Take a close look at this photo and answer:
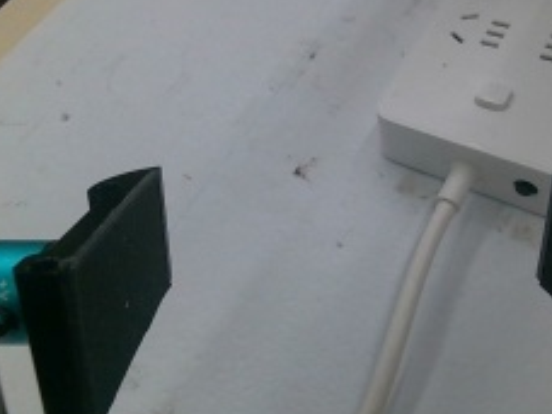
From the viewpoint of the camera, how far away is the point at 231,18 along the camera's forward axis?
12.70 inches

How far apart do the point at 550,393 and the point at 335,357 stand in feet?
0.237

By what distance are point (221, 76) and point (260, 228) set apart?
0.349ft

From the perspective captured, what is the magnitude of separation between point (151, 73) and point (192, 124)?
57mm

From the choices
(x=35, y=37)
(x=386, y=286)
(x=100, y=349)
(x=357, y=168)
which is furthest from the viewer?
(x=35, y=37)

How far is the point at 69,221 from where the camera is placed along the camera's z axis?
0.867ft

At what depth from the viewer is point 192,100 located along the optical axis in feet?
0.949

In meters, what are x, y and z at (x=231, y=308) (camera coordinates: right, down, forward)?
(-0.018, 0.041, 0.214)

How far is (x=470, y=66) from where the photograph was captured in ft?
0.699

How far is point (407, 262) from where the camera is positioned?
0.205m

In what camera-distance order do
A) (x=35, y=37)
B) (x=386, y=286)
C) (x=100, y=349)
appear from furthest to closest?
(x=35, y=37), (x=386, y=286), (x=100, y=349)

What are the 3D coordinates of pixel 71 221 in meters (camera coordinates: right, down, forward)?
(-0.100, 0.007, 0.264)

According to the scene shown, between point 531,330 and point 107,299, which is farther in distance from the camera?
point 531,330

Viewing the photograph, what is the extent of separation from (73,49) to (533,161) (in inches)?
11.40

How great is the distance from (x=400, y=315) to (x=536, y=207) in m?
0.069

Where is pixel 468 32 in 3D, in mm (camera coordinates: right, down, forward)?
(85, -77, 223)

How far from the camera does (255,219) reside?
0.235 meters

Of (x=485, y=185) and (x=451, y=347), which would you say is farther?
(x=485, y=185)

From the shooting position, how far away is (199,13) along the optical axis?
334mm

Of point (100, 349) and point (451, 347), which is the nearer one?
point (100, 349)

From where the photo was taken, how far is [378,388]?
176 millimetres

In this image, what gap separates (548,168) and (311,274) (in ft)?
0.320

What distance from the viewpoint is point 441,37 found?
0.226 meters
